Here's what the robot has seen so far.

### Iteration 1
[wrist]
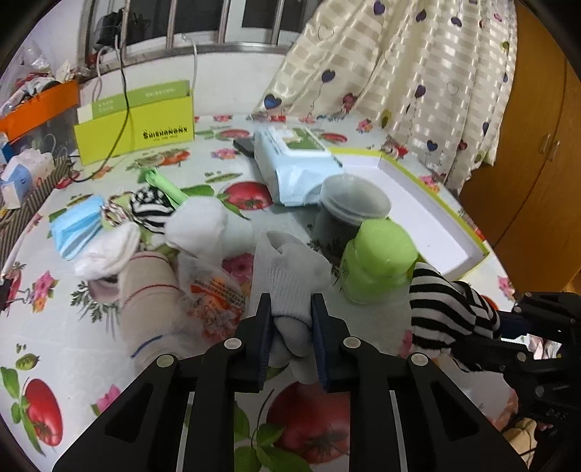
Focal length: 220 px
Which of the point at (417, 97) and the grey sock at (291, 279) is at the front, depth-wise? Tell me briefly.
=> Pretty sure it's the grey sock at (291, 279).

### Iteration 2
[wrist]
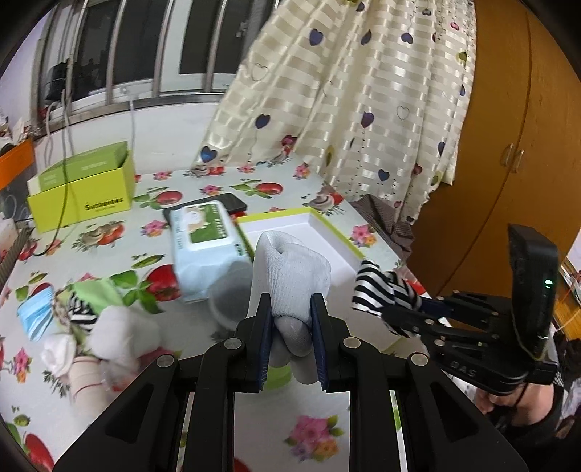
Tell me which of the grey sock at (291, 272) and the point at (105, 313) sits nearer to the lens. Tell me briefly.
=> The grey sock at (291, 272) is nearer the lens.
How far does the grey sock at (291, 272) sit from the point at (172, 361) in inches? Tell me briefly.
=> Estimated: 2.8 inches.
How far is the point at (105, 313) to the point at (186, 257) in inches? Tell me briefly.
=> Roughly 4.5 inches.
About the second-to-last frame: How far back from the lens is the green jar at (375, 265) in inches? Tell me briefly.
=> It's about 5.9 inches away.
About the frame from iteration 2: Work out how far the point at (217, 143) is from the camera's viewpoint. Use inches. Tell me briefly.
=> Maybe 20.8 inches.
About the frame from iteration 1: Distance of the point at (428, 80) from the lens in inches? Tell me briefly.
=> 20.4 inches, roughly.
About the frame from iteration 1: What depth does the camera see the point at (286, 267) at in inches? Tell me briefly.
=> Depth: 4.5 inches.
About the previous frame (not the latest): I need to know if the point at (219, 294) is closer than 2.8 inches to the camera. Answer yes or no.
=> no
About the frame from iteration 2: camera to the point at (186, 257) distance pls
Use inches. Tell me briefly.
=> 9.3 inches from the camera.
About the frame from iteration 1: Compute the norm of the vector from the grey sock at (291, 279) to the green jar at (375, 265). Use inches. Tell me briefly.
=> It comes to 2.9 inches.
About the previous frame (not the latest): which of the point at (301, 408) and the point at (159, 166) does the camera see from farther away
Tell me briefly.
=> The point at (159, 166) is farther.
